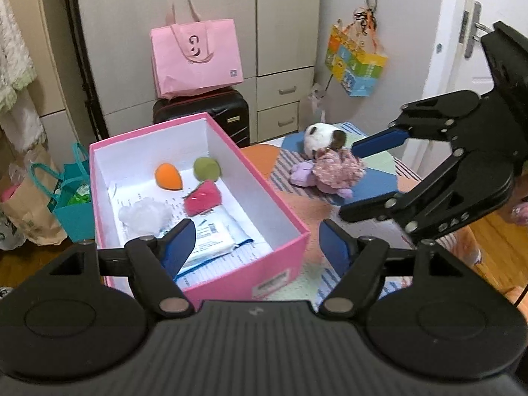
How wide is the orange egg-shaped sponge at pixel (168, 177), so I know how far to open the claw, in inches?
1.7
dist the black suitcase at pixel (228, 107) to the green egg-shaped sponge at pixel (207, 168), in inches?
22.9
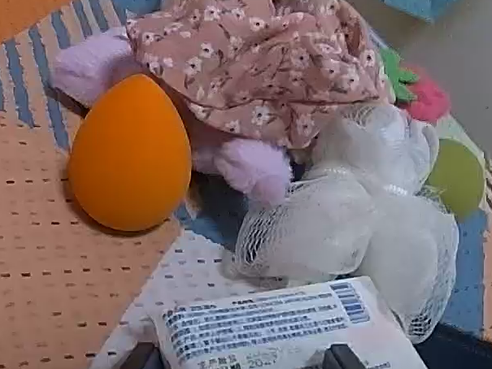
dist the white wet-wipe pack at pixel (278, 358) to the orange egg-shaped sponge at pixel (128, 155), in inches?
3.0
